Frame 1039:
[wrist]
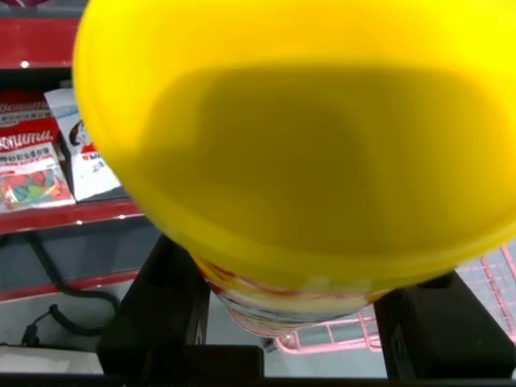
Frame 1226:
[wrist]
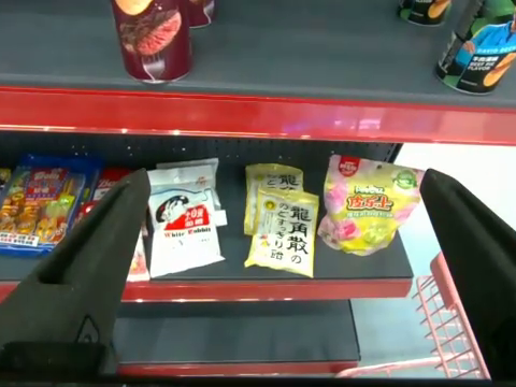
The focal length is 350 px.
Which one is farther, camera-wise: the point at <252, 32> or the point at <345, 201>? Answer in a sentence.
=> Comparing how far the point at <252, 32> and the point at <345, 201> are from the camera, the farther is the point at <345, 201>.
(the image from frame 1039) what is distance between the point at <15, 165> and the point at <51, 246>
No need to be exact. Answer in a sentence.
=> The 3D distance between the point at <15, 165> and the point at <51, 246> comes to 17 inches.
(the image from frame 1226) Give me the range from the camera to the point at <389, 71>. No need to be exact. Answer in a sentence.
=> From the lens, the point at <389, 71> is about 15 inches away.
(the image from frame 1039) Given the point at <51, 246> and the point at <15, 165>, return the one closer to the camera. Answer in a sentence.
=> For the point at <51, 246> versus the point at <15, 165>, closer to the camera is the point at <15, 165>.
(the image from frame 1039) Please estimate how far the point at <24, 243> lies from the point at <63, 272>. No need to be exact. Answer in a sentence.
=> The point at <24, 243> and the point at <63, 272> sit about 6 inches from each other.
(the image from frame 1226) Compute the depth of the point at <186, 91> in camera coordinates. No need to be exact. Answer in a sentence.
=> Seen from the camera, the point at <186, 91> lies at a depth of 13 inches.
